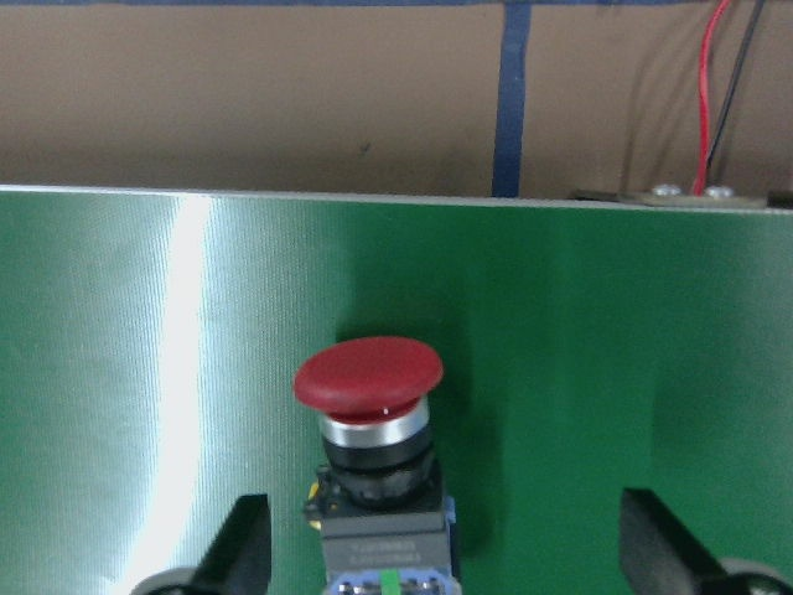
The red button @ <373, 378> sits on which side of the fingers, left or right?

Left!

